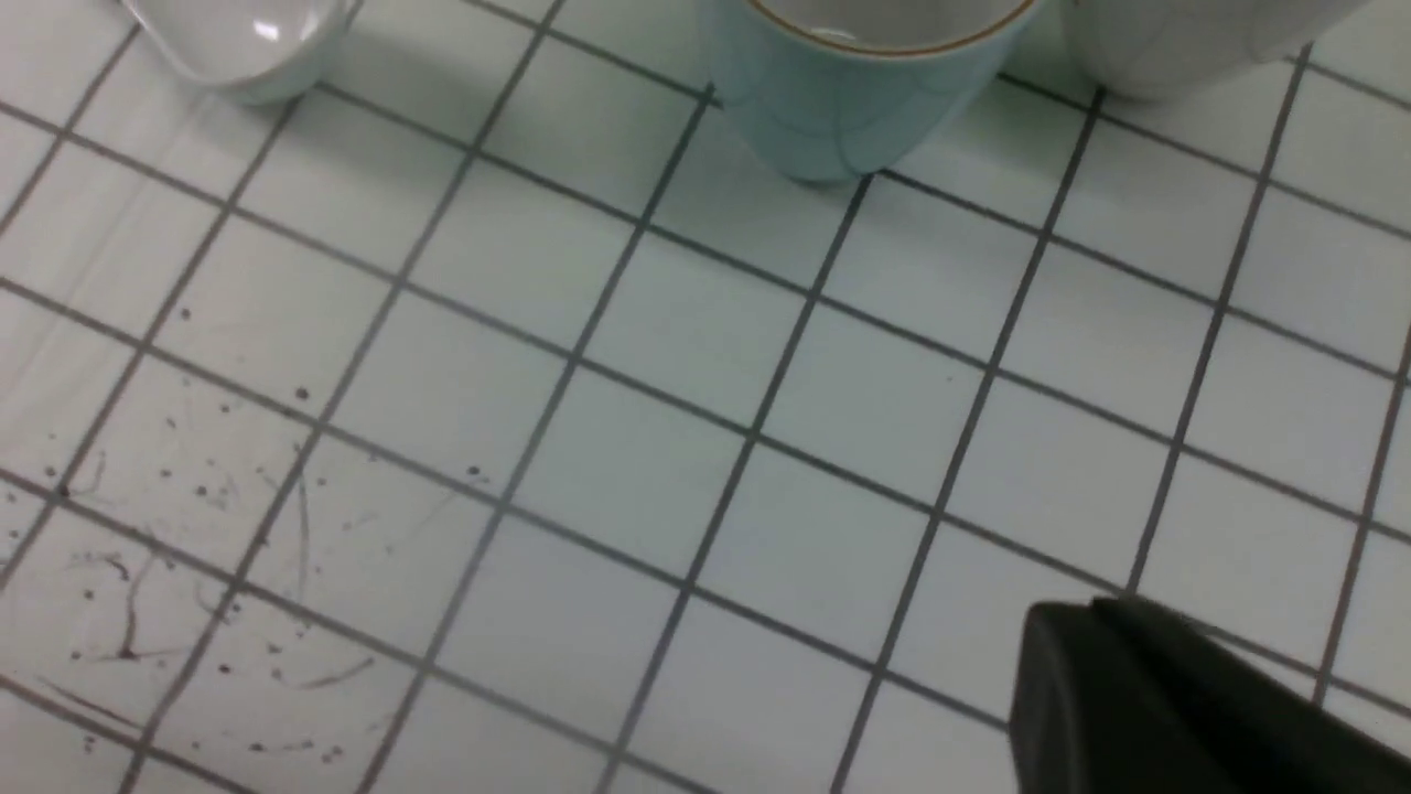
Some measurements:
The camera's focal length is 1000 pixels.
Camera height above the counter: 23.8 centimeters
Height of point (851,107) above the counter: 5.3 centimeters
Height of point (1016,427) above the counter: 0.0 centimeters
